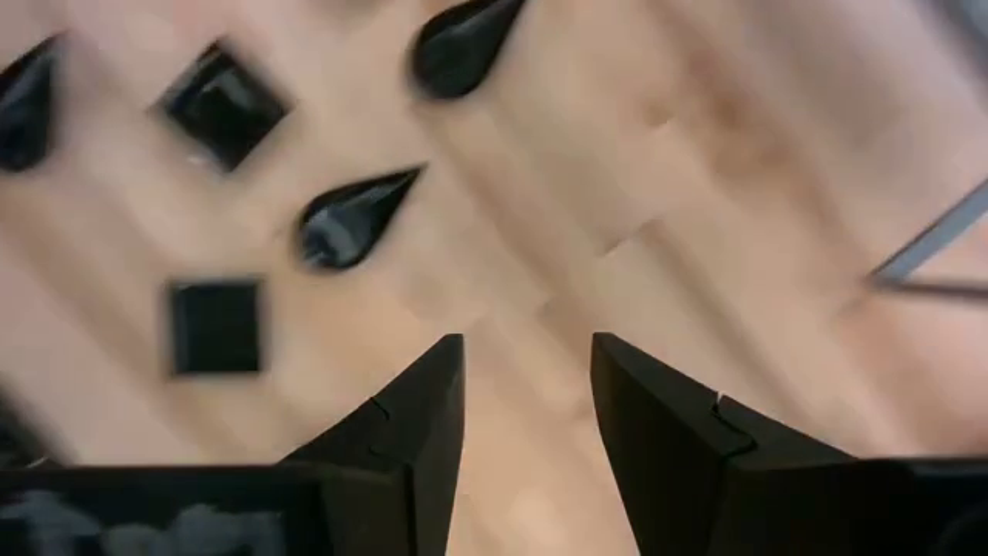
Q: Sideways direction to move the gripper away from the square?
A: right
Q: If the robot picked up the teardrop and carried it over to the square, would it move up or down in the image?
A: down
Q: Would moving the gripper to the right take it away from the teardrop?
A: yes
